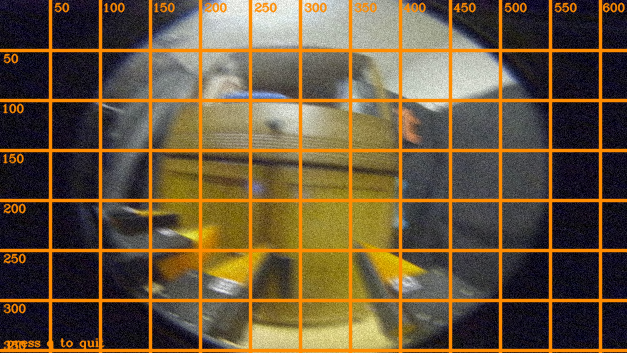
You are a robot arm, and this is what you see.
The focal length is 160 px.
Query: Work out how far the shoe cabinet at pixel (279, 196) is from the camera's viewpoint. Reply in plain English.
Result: The depth is 271 mm.
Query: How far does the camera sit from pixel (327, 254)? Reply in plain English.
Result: Around 276 mm.
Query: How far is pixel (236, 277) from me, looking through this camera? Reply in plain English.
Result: Somewhere near 77 mm.
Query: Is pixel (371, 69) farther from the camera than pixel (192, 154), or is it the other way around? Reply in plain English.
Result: It's pixel (371, 69).
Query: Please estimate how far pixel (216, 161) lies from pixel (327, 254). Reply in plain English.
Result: Looks like 296 mm.
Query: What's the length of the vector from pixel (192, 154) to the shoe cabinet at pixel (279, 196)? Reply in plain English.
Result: Somewhere around 212 mm.
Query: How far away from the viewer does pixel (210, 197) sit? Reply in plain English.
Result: About 248 mm.
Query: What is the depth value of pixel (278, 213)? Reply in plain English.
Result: I'd say 267 mm.
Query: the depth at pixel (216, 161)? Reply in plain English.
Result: That's 254 mm.
